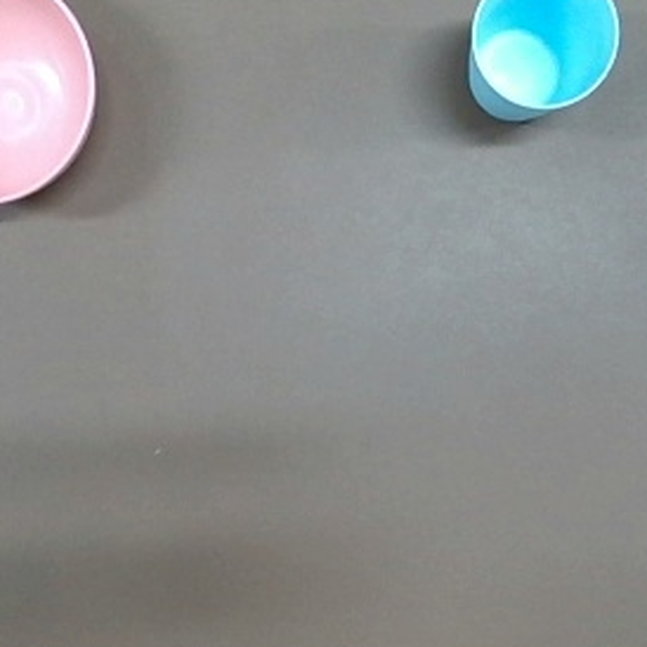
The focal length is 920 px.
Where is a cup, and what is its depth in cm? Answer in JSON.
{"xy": [549, 20], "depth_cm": 53.0}
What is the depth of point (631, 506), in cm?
57.4
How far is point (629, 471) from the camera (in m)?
0.572
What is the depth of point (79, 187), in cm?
56.6
